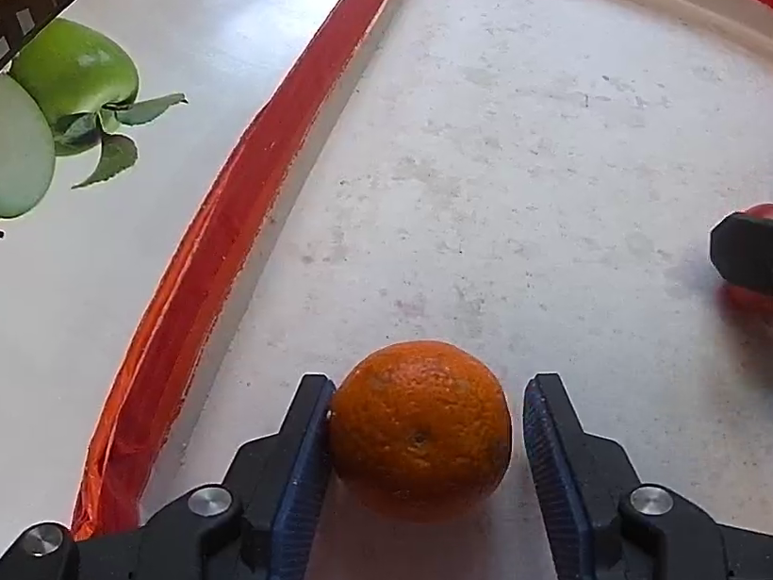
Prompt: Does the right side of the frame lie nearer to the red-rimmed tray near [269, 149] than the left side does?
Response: no

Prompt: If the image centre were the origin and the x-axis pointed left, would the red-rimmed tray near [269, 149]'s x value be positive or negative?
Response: positive

